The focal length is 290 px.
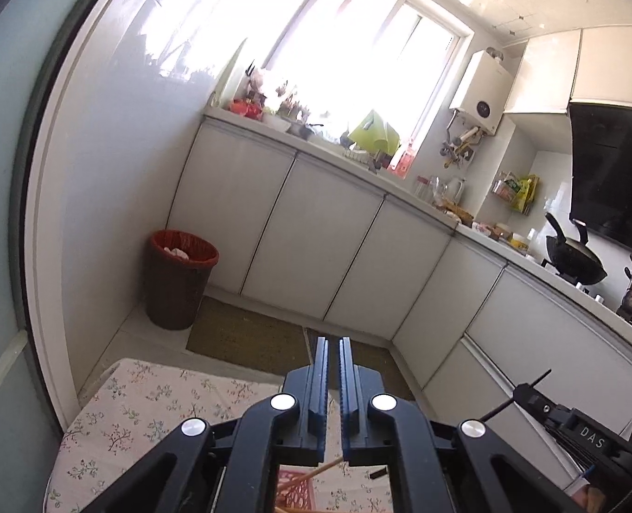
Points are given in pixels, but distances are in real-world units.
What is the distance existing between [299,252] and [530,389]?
106.0 cm

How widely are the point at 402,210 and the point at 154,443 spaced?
46.15 inches

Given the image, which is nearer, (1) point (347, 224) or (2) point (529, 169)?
(1) point (347, 224)

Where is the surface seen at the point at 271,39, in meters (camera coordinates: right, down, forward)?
(-0.279, -1.245, 1.270)

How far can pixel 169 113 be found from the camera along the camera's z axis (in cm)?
64.1

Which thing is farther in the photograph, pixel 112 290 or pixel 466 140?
pixel 466 140

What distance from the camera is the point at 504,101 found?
54.12 inches

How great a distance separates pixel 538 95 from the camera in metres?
1.02

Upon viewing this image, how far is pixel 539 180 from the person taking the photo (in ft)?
4.36

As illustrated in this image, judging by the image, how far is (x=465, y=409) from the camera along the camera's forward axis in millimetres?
816

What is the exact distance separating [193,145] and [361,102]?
1103mm

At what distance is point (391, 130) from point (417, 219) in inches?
20.50

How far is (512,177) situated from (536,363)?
3.806 ft

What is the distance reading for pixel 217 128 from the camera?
966 mm

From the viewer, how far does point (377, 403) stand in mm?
74

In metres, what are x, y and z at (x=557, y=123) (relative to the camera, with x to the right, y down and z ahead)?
(1.229, -0.731, 0.963)

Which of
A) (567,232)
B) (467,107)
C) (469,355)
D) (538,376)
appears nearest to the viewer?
(538,376)

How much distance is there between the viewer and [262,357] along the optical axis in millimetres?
1033

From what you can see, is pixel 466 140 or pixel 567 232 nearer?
pixel 567 232

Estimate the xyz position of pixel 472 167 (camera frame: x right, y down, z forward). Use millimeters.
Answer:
(1031, -615, 1641)

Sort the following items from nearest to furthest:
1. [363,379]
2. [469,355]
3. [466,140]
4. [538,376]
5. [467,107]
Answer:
[363,379] → [538,376] → [469,355] → [467,107] → [466,140]

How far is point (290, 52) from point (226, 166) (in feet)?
3.35

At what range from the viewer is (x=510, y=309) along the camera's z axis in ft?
2.67
